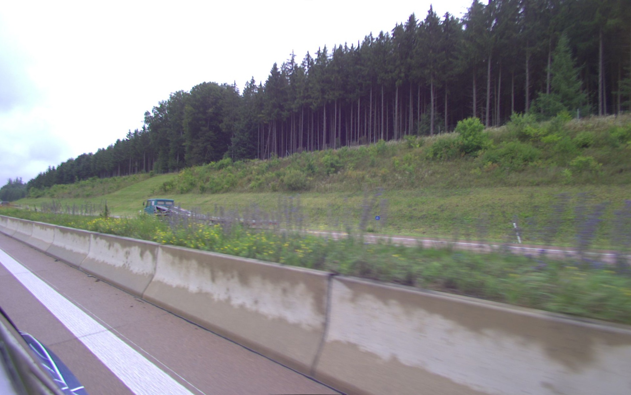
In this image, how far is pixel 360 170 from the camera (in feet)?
141

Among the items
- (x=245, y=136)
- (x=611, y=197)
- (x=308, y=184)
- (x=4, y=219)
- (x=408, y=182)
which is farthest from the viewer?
(x=245, y=136)

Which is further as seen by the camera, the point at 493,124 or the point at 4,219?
the point at 493,124

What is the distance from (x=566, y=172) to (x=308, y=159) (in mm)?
31317

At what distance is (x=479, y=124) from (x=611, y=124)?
35.8ft

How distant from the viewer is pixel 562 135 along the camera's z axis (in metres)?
30.5

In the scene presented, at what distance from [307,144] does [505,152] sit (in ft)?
156

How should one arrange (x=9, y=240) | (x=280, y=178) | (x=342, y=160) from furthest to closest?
(x=280, y=178)
(x=342, y=160)
(x=9, y=240)

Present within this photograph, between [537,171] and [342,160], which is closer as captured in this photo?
[537,171]

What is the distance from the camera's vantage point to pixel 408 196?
31.6 meters

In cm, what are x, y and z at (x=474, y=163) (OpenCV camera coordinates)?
(1638, -317, 3278)

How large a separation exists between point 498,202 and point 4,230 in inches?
1213

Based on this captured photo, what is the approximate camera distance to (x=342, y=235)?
5.19m

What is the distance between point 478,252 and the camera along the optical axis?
4022mm

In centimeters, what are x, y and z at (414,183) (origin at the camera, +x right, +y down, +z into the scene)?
(1068, -133, 3366)

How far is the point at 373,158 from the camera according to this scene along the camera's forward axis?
43.1m

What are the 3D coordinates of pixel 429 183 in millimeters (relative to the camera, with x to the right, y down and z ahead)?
(11775, -1219, 32461)

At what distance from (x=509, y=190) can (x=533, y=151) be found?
5820 mm

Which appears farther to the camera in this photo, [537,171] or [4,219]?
[537,171]

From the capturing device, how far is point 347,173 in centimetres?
3865

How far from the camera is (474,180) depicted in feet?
98.8

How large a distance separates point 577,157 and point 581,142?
492 centimetres

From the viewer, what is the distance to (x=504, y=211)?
78.1ft
